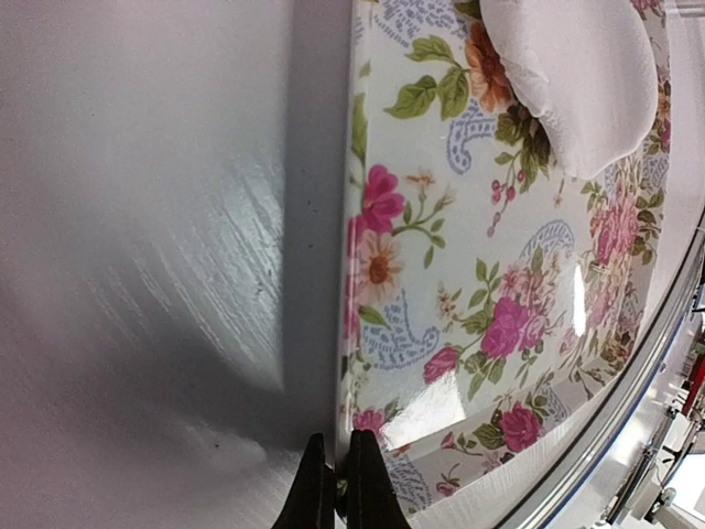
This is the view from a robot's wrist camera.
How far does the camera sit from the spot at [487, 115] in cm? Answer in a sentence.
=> It's roughly 9.5cm from the lens.
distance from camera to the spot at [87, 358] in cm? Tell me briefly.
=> Maybe 6.4cm.
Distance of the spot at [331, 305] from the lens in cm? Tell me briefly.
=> Somewhere near 8.9cm.
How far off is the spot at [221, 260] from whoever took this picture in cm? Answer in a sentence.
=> That's 7.4cm.
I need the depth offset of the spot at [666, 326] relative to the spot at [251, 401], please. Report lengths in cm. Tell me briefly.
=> by 19.0cm
